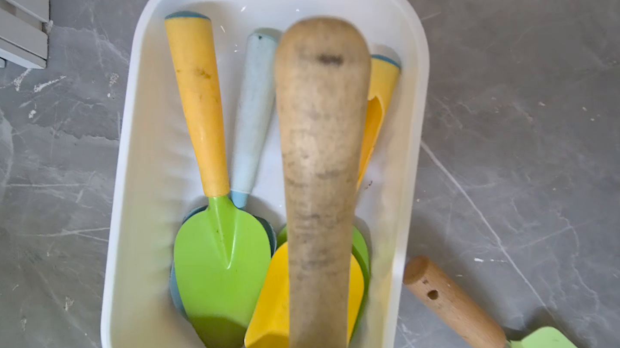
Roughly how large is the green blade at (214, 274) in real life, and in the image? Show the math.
Real span ≈ 8.9 cm
Edges: (196, 331), (237, 208)
Apparent span = √((237 − 196)² + (331 − 208)²) = 130 px
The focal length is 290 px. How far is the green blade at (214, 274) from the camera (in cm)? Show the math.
Distance from the camera = focal length × real span ÷ apparent span = 290 × 8.9 ÷ 130 = 19.9 cm
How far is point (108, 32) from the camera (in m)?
0.237
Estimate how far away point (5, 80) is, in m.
0.245
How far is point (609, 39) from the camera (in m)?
0.208
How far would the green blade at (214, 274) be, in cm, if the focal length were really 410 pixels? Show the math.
Distance from the camera = focal length × real span ÷ apparent span = 410 × 8.9 ÷ 130 = 28.1 cm
